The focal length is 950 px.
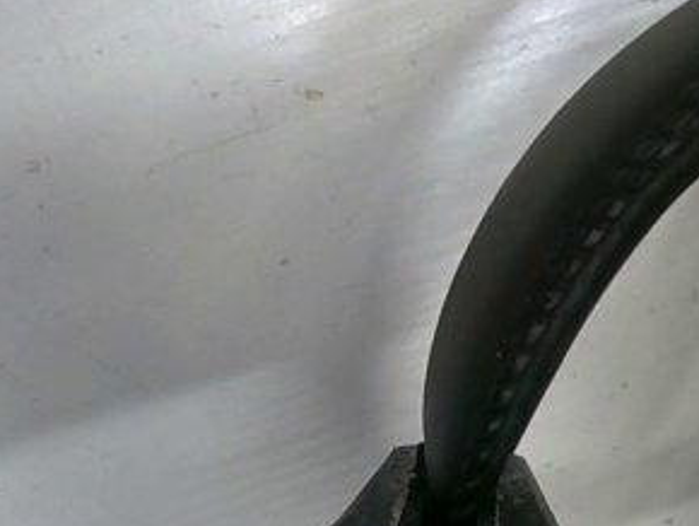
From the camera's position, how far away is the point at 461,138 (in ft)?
0.518

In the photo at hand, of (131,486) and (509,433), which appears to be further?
(131,486)

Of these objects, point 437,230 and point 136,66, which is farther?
point 437,230

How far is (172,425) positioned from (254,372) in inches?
0.69

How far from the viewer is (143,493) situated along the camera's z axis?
0.583 ft

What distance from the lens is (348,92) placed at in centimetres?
15.0

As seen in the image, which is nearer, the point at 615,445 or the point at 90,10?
the point at 90,10

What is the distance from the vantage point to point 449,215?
16.4 centimetres

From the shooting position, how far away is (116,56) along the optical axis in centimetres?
14.1

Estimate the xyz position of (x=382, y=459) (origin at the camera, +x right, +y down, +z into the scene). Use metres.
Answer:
(0.007, 0.039, 0.187)

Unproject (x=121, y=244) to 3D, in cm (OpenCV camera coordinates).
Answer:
(-3.4, -0.2, 15.4)

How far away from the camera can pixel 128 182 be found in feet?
0.491

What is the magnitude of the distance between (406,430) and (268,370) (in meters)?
0.032

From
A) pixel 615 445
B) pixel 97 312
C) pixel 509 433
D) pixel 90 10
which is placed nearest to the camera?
pixel 509 433

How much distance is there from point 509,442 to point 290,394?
7.2 centimetres

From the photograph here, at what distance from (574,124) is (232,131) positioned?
0.057m

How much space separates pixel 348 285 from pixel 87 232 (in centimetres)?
4.2

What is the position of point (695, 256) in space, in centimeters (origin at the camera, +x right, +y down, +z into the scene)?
(6.8, -0.1, 18.1)

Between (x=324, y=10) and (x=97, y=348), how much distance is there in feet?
0.214

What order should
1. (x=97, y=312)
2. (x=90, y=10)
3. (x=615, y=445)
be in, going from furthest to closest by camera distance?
(x=615, y=445), (x=97, y=312), (x=90, y=10)

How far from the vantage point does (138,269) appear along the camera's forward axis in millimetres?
156

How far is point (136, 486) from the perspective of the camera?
0.177 m

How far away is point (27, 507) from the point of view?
173 millimetres
